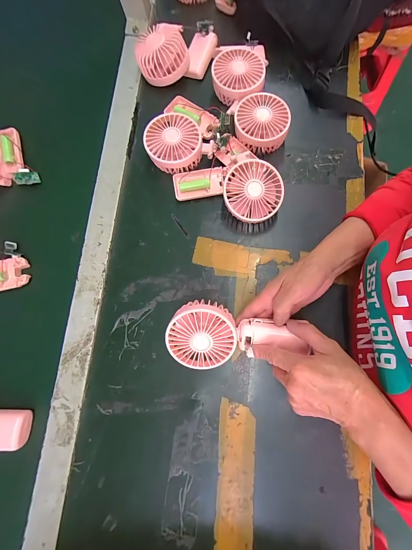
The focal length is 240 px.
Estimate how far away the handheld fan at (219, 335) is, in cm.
31.5
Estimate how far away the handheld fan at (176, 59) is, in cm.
40.7
